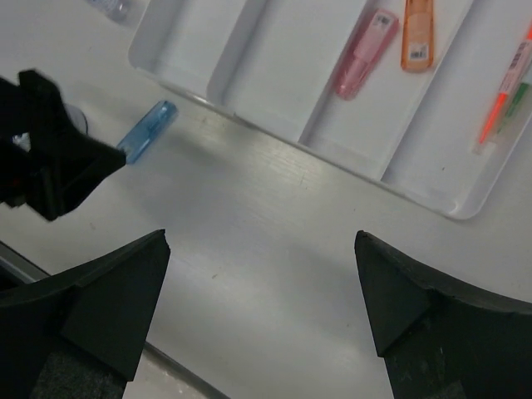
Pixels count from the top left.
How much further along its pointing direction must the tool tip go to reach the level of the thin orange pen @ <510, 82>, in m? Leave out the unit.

0.177

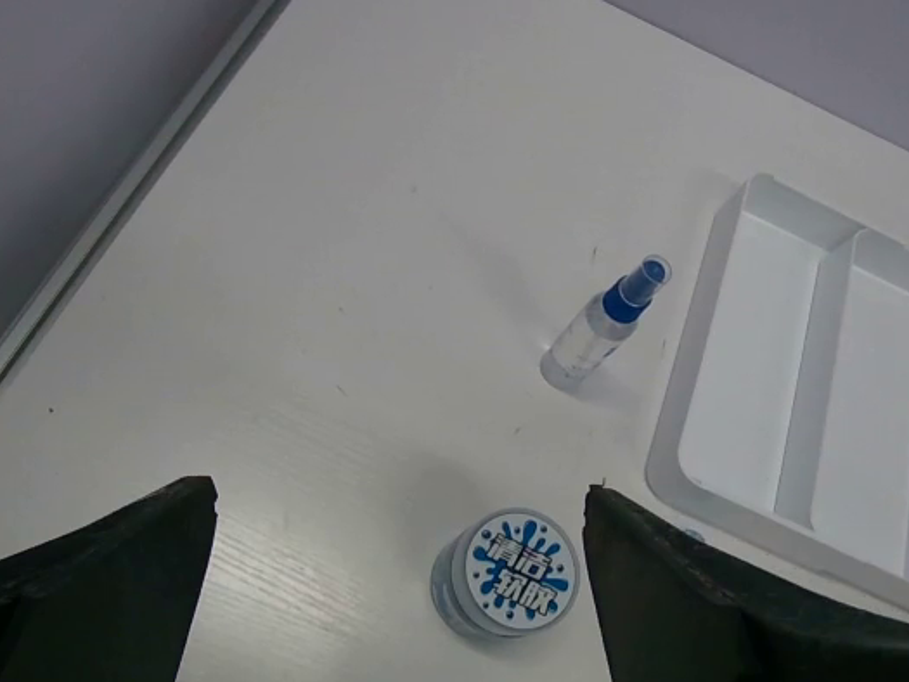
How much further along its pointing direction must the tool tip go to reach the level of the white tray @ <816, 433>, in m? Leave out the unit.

0.208

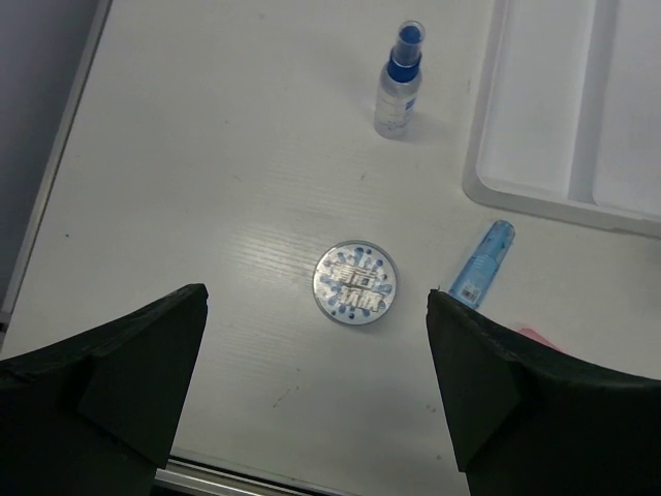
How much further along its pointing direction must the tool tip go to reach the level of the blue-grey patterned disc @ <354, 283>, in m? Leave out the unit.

0.086

